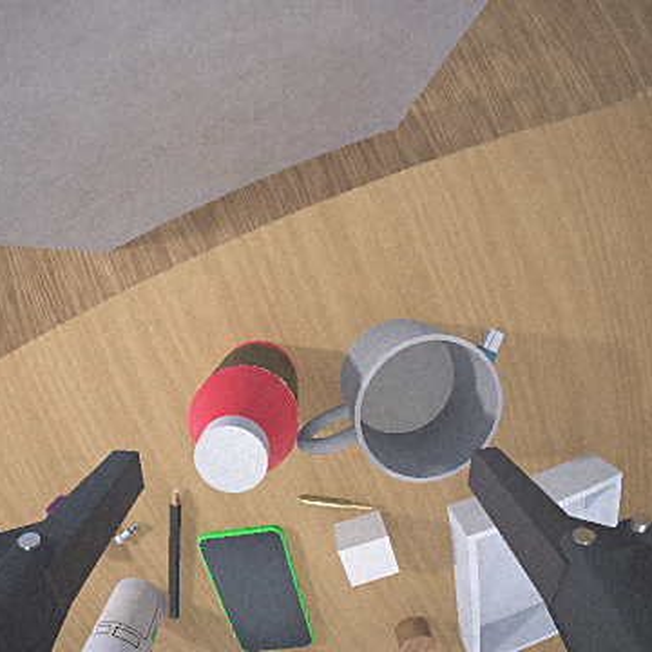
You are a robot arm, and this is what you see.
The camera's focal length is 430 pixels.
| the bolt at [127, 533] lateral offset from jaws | left by 15 centimetres |
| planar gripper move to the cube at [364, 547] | right by 4 centimetres and down by 15 centimetres |
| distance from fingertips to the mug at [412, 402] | 21 centimetres |
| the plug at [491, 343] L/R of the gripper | right |
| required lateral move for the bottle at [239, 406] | left |
